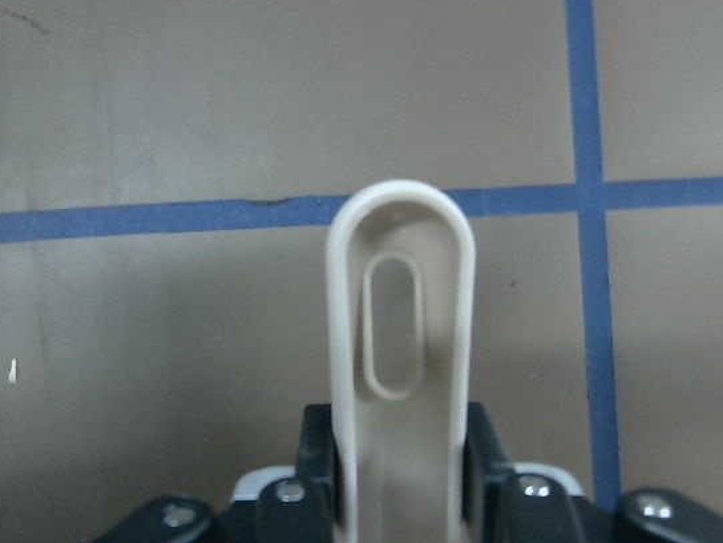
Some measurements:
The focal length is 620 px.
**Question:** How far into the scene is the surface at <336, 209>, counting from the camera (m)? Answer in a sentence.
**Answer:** The surface at <336, 209> sits 0.212 meters from the camera.

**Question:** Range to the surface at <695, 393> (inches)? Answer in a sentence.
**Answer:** The distance from the camera to the surface at <695, 393> is 8.5 inches.

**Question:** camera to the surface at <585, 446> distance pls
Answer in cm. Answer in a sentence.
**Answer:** The camera sees the surface at <585, 446> at a depth of 21.4 centimeters.

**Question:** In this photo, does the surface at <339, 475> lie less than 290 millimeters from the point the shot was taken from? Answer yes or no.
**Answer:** yes

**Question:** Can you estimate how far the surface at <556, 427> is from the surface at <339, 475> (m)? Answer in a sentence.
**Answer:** The estimated distance from the surface at <556, 427> to the surface at <339, 475> is 0.100 meters.

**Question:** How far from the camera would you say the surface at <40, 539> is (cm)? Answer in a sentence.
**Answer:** The camera sees the surface at <40, 539> at a depth of 20.5 centimeters.

